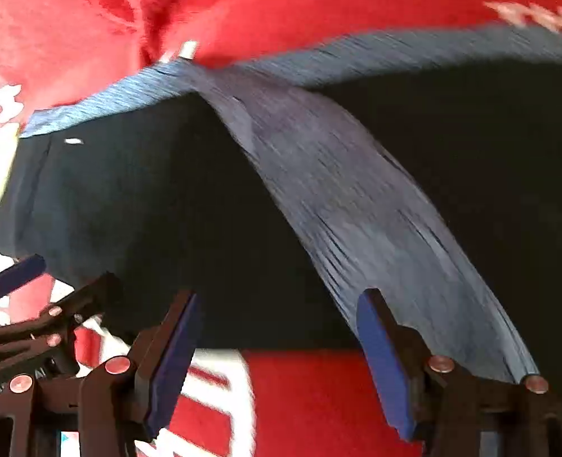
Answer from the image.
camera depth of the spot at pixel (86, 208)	28 centimetres
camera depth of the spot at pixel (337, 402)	17 centimetres
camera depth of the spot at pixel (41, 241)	30 centimetres
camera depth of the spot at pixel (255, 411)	19 centimetres
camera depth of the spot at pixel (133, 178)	26 centimetres
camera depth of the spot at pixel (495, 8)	16 centimetres
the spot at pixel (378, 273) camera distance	13 centimetres
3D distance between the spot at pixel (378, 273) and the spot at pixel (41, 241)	33 centimetres
